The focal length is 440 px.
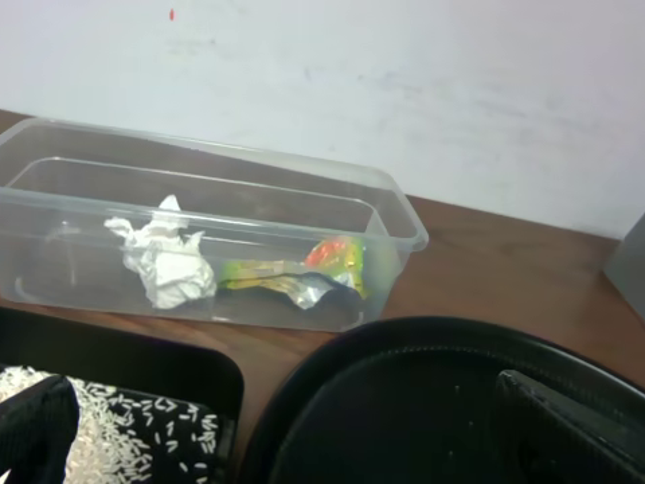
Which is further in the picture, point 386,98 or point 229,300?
point 386,98

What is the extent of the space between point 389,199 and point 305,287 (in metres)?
0.115

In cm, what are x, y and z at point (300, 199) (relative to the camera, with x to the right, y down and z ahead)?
(-2.2, -3.9, 40.9)

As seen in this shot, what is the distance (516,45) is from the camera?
0.524m

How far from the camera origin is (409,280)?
44.8 cm

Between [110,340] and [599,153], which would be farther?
[599,153]

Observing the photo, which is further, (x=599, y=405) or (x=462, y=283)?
(x=462, y=283)

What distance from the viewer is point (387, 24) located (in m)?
0.514

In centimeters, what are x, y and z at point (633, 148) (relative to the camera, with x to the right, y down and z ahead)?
(39.2, -11.8, 58.4)

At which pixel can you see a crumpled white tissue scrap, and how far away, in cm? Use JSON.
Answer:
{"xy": [167, 256], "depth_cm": 28.7}

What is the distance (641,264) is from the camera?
50.0 cm

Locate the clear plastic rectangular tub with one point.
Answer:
(402, 214)

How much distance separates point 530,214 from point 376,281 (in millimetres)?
396

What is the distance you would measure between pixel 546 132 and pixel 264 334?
455mm

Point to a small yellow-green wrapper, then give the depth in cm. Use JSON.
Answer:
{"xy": [294, 274], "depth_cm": 31.4}

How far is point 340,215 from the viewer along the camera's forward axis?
0.420m

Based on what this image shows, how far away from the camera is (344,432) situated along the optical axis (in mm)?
277

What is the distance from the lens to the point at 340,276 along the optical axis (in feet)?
1.059

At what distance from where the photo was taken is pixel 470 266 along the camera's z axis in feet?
1.636

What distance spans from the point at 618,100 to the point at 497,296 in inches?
11.92
